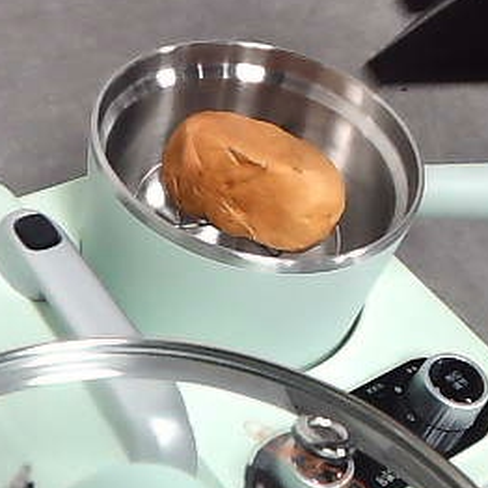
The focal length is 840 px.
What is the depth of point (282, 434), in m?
0.381
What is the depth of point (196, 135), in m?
0.401
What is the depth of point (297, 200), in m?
0.381
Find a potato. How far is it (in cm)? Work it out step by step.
Pixel: (235, 172)
Opposite edges: (164, 150), (343, 209)
Apparent size = √((343 - 164)² + (209 - 150)²) = 188 px
Actual size ≈ 9.0 cm
Depth = focal length · actual size / apparent size = 840 · 9.0 / 188 = 40.2 cm
